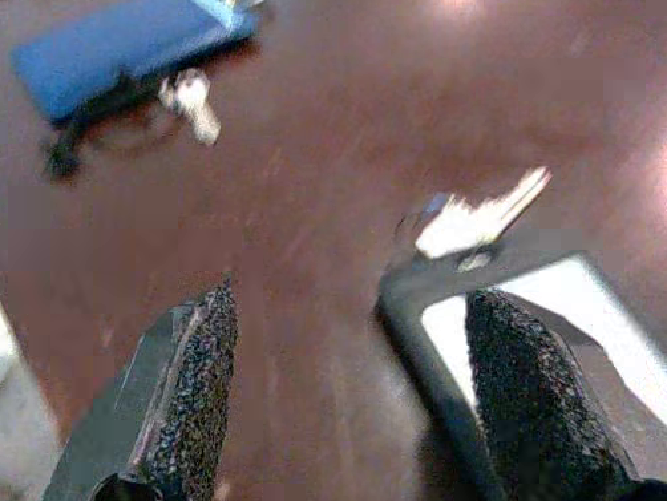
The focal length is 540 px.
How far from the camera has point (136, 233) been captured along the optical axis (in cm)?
18.5

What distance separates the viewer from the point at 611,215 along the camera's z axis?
17.3 cm

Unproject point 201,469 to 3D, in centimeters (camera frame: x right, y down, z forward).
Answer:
(-2.0, 3.2, 7.9)

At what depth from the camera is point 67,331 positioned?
0.158m

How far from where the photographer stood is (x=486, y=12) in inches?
10.55

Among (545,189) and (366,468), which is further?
(545,189)

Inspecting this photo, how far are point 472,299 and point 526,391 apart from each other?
28 millimetres

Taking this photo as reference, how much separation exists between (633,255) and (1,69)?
0.966 feet

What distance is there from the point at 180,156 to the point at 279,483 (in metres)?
0.135

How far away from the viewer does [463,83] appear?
229mm

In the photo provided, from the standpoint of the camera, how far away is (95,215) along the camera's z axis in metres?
0.193

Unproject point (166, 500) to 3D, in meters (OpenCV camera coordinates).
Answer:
(-0.021, 0.032, 0.067)

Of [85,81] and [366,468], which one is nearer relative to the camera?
[366,468]

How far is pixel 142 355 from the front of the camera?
81 mm

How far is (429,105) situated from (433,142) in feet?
0.079

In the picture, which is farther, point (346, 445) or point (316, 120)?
point (316, 120)

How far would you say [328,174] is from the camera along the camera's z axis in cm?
19.6
